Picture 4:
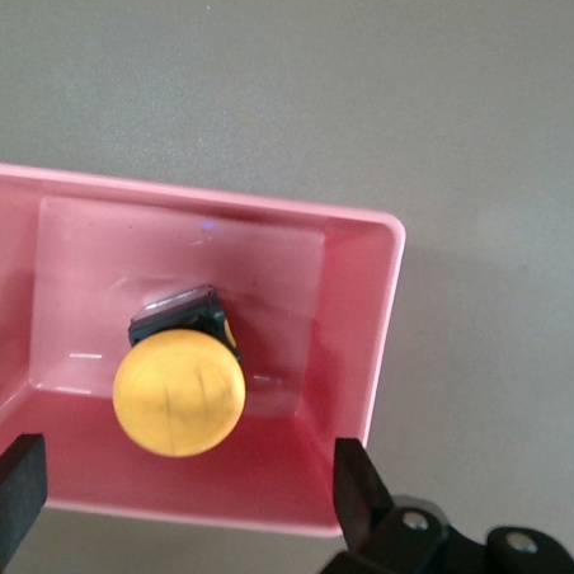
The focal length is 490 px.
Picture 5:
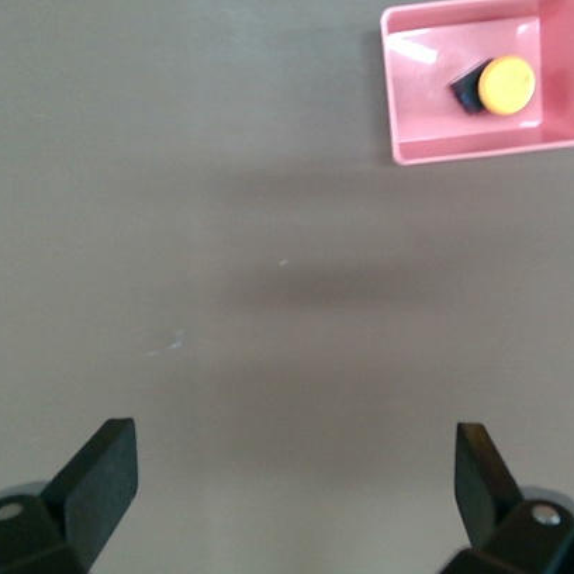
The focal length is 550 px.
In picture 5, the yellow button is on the right.
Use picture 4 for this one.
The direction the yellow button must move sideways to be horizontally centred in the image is right.
